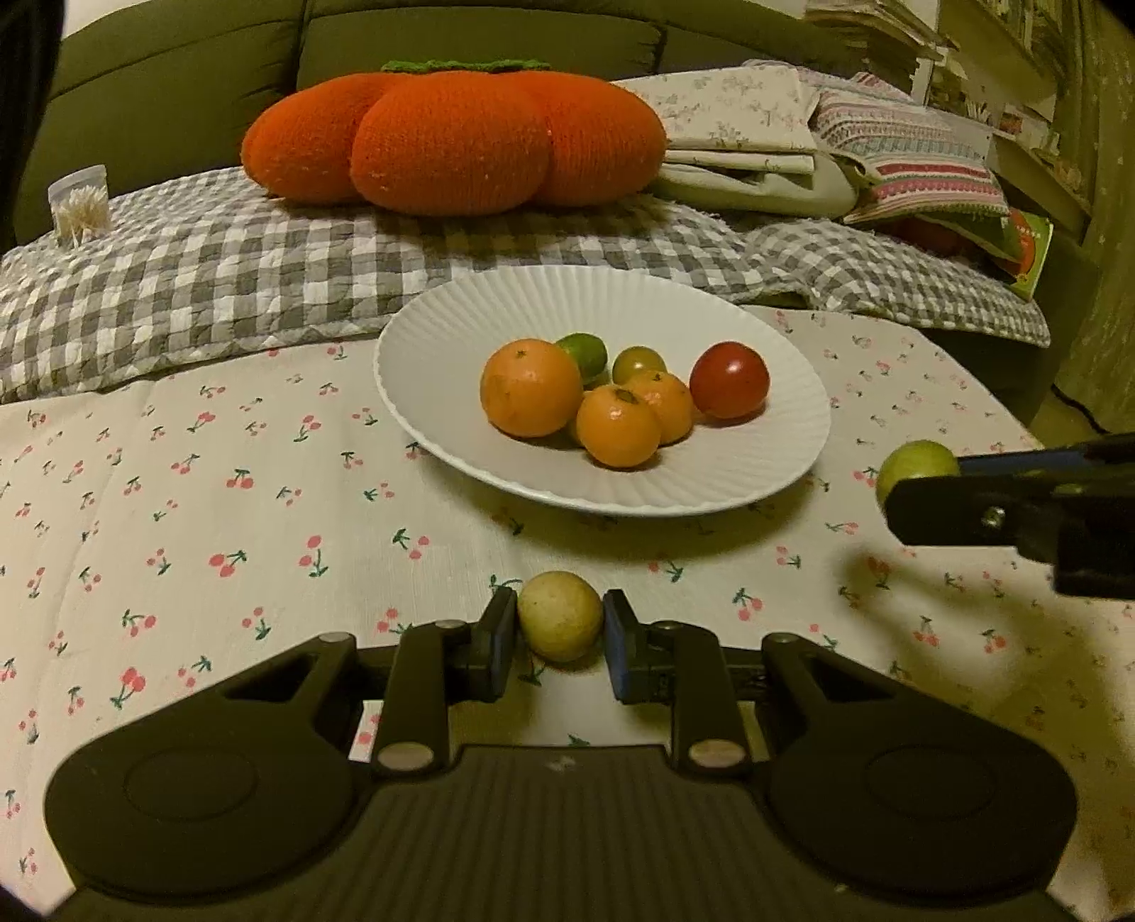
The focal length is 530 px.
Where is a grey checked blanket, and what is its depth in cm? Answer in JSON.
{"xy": [206, 267], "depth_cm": 26.1}
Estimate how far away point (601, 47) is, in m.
0.62
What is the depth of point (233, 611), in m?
0.16
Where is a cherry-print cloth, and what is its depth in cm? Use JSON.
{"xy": [191, 523], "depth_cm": 18.3}
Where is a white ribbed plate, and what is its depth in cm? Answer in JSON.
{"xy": [431, 350], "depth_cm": 24.0}
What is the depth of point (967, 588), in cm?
18.9
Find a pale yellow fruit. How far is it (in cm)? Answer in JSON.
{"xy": [557, 606], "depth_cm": 14.3}
